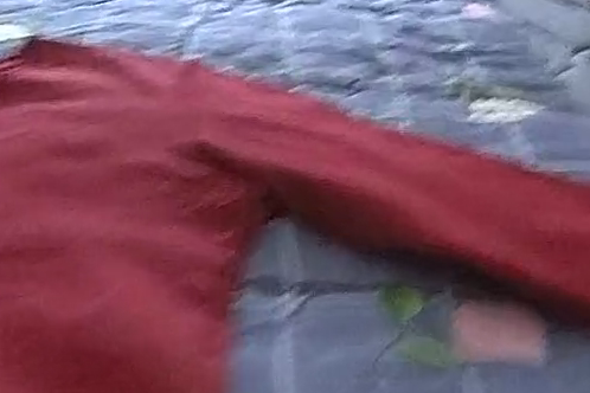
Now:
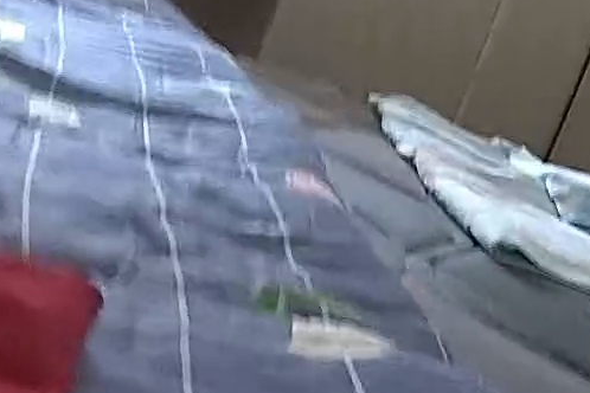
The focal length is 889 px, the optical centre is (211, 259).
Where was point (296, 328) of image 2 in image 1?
[473, 107]
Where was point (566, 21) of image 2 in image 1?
out of view
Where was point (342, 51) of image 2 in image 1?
out of view
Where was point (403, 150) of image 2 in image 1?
out of view
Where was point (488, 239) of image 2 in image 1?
out of view
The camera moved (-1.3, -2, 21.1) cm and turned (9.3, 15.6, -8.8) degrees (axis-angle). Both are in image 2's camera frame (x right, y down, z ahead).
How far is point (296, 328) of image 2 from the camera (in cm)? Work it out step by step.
Same point in image 1: (473, 107)
Lens distortion: too large to triangulate
Depth by eye ~ 36.4 cm
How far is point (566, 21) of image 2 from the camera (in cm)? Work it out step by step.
Same point in image 1: out of view, so can't triangulate
Depth by eye ~ 184.8 cm
